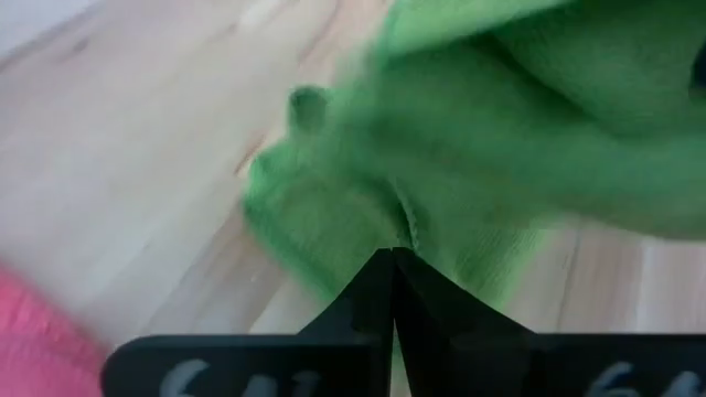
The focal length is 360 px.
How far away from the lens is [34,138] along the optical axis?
0.395 ft

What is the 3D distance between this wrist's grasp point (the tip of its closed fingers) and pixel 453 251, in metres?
0.031

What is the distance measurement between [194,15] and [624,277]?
223mm

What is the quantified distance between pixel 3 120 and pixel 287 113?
0.096m

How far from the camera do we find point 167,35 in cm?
15.0

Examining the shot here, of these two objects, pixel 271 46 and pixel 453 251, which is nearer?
pixel 453 251

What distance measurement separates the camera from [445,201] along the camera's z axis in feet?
0.433

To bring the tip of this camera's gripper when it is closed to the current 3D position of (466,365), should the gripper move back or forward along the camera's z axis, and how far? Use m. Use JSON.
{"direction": "back", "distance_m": 0.059}

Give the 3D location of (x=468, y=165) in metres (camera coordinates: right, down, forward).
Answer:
(0.043, -0.014, 0.137)

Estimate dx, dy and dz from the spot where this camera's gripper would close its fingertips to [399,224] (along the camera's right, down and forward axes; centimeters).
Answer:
(0.5, -1.1, 1.5)

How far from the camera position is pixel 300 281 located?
12.1cm

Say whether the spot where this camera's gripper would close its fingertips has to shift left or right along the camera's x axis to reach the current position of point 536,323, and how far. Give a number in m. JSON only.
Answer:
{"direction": "right", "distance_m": 0.059}

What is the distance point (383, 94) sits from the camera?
0.481ft

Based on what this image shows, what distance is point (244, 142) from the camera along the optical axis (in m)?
0.139

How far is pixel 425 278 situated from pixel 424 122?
0.076m

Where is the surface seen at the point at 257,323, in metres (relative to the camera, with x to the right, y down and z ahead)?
(-0.031, 0.039, 0.113)

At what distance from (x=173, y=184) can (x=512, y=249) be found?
0.415ft

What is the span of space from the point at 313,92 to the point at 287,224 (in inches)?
2.51

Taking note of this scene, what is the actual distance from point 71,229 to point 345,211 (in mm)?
87

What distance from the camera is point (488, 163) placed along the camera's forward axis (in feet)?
0.450

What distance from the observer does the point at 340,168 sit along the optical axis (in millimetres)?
129

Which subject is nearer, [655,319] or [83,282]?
[83,282]

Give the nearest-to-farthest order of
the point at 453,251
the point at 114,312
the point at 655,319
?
the point at 114,312
the point at 453,251
the point at 655,319

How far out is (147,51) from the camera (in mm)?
145

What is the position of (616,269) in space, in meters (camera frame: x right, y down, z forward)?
(0.115, 0.030, 0.156)

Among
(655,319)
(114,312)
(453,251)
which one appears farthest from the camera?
(655,319)

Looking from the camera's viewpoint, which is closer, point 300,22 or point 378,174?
point 378,174
